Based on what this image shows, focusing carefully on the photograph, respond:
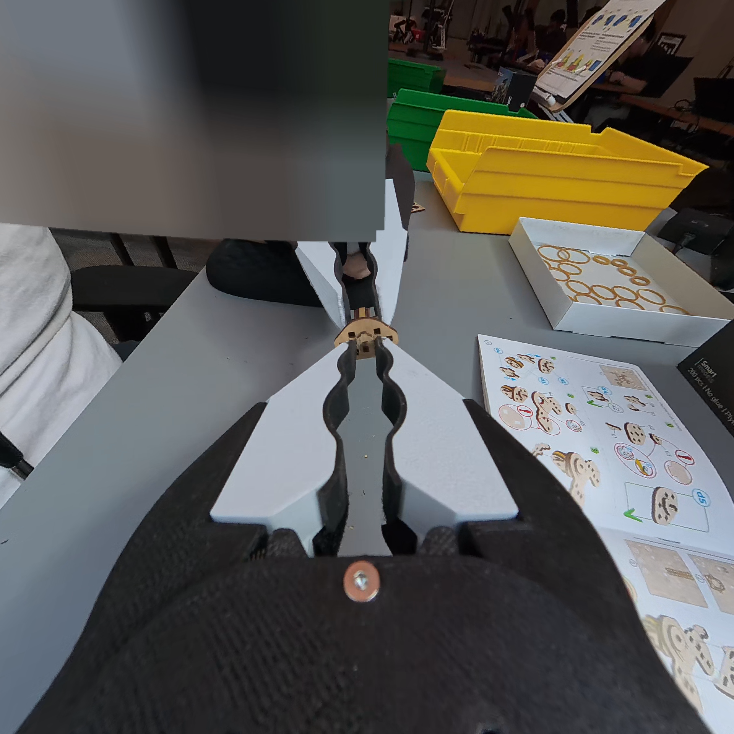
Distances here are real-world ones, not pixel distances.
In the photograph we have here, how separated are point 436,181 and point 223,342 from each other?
40.9 centimetres

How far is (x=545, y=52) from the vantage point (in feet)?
12.593

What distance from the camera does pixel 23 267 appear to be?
0.769 feet

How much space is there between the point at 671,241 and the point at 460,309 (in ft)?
1.400

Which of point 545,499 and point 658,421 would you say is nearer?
point 545,499

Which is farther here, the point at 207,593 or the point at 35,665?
the point at 35,665

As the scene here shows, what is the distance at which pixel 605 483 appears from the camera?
7.31 inches

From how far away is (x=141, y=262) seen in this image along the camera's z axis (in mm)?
1524

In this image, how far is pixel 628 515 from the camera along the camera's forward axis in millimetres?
178

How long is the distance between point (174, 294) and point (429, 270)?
1.181 feet

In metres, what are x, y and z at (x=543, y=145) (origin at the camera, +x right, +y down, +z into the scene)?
(0.295, -0.369, 0.514)

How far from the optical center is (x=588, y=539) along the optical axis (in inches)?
2.35

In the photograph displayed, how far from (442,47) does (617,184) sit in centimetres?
417.7

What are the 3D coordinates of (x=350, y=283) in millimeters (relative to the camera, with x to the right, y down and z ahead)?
(-16, -79, 292)

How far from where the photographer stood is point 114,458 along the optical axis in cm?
18.0

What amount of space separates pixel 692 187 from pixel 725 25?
2782 mm

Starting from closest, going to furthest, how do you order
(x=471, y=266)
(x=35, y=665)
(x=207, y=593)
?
(x=207, y=593)
(x=35, y=665)
(x=471, y=266)

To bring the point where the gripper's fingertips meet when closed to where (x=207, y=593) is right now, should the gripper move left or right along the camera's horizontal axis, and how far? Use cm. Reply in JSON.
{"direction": "left", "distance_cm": 2.4}

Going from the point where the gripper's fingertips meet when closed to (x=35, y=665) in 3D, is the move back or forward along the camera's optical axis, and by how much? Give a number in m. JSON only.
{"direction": "back", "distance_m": 0.030}

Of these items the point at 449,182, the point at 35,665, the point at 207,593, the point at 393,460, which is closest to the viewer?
the point at 207,593

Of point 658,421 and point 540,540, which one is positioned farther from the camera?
point 658,421

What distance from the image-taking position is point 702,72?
393.0cm

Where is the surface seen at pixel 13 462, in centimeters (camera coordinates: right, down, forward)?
(-23.3, 6.3, 20.3)

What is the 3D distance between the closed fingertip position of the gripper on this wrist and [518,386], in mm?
146

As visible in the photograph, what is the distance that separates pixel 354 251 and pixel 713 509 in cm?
28.6

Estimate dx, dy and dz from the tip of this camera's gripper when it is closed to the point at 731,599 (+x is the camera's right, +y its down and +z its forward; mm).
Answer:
(183, 129, 0)

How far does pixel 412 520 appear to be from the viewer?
0.072 metres
